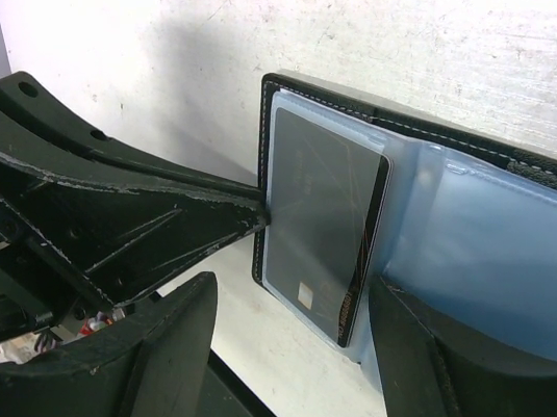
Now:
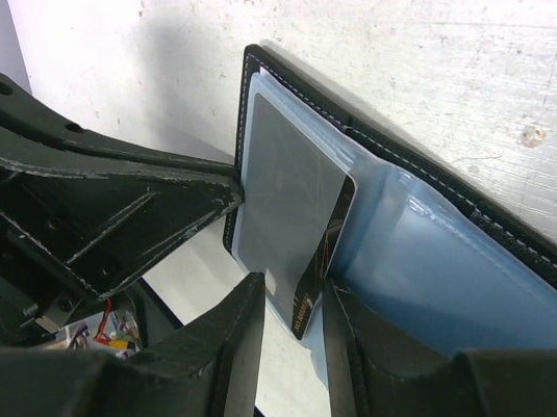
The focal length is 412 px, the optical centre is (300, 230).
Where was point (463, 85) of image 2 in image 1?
[537, 98]
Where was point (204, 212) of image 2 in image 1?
moved
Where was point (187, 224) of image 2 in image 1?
moved
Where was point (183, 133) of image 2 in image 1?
[203, 123]
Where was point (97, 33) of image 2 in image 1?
[103, 13]
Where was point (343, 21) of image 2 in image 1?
[408, 25]
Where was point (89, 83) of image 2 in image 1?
[86, 64]
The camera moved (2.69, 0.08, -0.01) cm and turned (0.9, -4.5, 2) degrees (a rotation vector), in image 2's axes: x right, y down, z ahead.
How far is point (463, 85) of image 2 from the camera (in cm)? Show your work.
Same point in image 1: (537, 98)
Lens distortion: small
With the camera's turn undone = (537, 98) rotated by (-0.9, 4.5, -2) degrees = (576, 90)
Parallax in x = 576 − 463 = 113 px
Pixels from centre = 576 − 300 = 276 px
Depth = (focal length × move right − pixels from centre × move ahead) / parallax = (412 × 2.69 − 276 × (-0.01)) / 113 = (1108.28 − (-2.76)) / 113 = 1111.04 / 113 = 9.8 cm
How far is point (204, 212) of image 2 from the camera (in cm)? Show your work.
Same point in image 1: it moved, so can't triangulate
Depth ≈ 17.6 cm
